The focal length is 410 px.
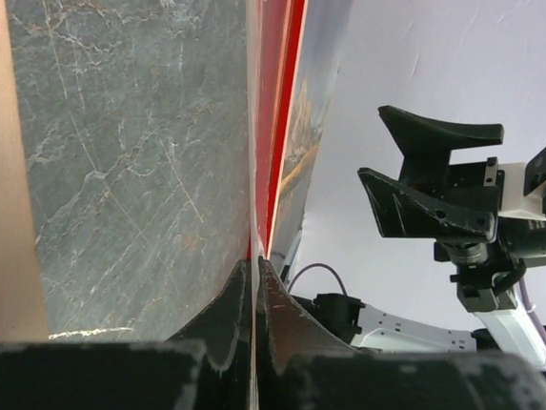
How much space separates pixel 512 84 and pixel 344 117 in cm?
31.1

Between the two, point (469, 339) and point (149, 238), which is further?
point (469, 339)

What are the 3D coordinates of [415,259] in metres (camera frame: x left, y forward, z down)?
(-0.337, 0.982, 0.130)

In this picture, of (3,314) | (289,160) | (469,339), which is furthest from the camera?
(469,339)

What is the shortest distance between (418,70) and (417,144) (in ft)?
1.412

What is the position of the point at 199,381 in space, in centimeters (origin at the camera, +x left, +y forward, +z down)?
(0.6, 3.5, 1.5)

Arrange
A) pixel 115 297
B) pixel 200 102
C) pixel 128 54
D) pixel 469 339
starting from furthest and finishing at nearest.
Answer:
pixel 469 339, pixel 200 102, pixel 115 297, pixel 128 54

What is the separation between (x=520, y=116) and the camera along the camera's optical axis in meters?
0.797

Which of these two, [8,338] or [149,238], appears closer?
[8,338]

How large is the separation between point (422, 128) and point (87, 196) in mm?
367

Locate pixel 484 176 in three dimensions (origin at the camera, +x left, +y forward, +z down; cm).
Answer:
(-20.9, 41.4, -2.8)

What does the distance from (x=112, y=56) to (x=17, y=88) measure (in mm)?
43

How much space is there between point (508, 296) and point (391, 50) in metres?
0.511

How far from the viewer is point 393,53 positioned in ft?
2.632

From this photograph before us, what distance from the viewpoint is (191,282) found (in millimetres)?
272

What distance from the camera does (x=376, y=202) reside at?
0.395 m

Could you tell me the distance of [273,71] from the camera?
0.361 metres

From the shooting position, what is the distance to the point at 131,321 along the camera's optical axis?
0.194 meters

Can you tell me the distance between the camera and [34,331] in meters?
0.117

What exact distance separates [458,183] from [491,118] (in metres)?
0.475

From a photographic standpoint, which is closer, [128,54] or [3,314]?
[3,314]

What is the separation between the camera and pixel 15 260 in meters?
0.104

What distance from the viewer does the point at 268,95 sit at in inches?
14.39
